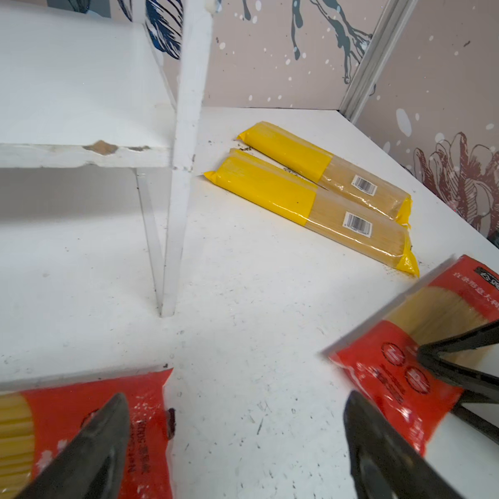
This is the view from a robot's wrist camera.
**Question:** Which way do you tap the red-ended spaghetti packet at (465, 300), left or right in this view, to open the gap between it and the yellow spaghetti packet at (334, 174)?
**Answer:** Right.

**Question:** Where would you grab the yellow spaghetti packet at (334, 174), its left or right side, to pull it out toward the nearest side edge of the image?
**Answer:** Right.

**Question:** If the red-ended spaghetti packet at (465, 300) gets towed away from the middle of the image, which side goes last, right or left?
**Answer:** Left.

